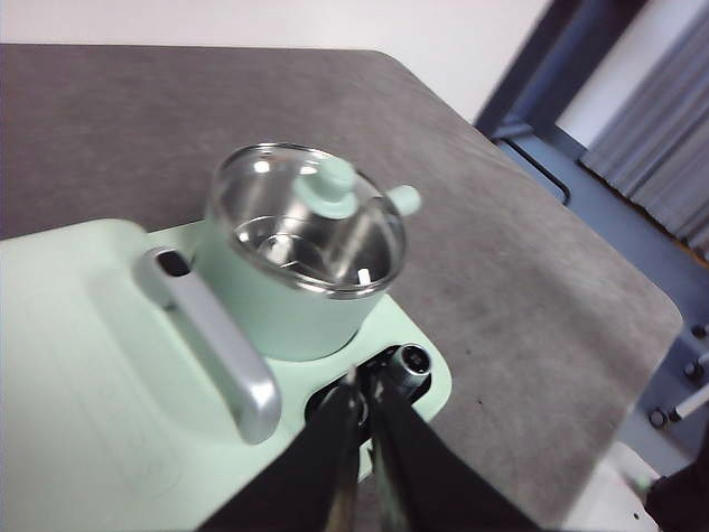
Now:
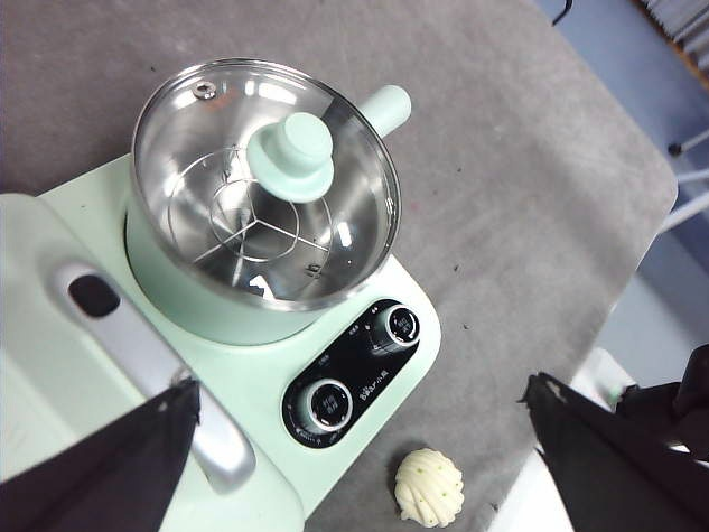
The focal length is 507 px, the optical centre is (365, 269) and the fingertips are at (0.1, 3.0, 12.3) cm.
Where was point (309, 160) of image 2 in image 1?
[340, 183]
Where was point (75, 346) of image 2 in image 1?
[149, 316]
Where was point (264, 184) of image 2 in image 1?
[306, 210]
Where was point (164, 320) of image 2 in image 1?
[227, 316]
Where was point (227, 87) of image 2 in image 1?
[280, 166]
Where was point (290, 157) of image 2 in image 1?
[326, 182]
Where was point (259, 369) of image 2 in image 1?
[289, 378]
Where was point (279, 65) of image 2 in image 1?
[319, 151]
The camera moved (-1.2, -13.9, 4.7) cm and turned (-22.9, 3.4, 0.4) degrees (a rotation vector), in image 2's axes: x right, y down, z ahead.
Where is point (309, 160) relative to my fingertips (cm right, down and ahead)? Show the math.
Match in image 1: (340, 183)
Lens distortion: small
With the camera's turn undone = (340, 183) rotated by (22.9, -3.4, -0.4) degrees = (301, -55)
Disparity in y = -55 - 160 = -215 px
Pixels from centre = -55 - 269 = -324 px
Depth = (focal length × move down - pixels from centre × move ahead) / disparity = (507 × (-13.9) - (-324) × 4.7) / (-215) = (-7047.3 - (-1522.8)) / (-215) = -5524.5 / (-215) = 25.7 cm
Right of the camera = (x - centre x) × depth / focal length = (309 - 365) × 25.7 / 507 = -2.8 cm
Down from the camera = (y - centre y) × depth / focal length = (160 - 269) × 25.7 / 507 = -5.5 cm
Offset = (right, down, depth) - fingertips = (-2.8, -5.5, 25.7) - (0.1, 3.0, 12.3) = (-2.9, -8.5, 13.4) cm
Between the fingers? no
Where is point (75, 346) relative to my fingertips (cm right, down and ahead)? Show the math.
Match in image 1: (149, 316)
Lens distortion: small
With the camera's turn undone = (149, 316) rotated by (22.9, -3.4, -0.4) degrees = (101, 108)
Disparity in y = 108 - 346 = -238 px
Pixels from centre = 108 - 269 = -161 px
Depth = (focal length × move down - pixels from centre × move ahead) / disparity = (507 × (-13.9) - (-161) × 4.7) / (-238) = (-7047.3 - (-756.7)) / (-238) = -6290.6 / (-238) = 26.4 cm
Right of the camera = (x - centre x) × depth / focal length = (75 - 365) × 26.4 / 507 = -15.1 cm
Down from the camera = (y - centre y) × depth / focal length = (346 - 269) × 26.4 / 507 = 4.0 cm
Offset = (right, down, depth) - fingertips = (-15.1, 4.0, 26.4) - (0.1, 3.0, 12.3) = (-15.2, 1.0, 14.1) cm
Between the fingers? no
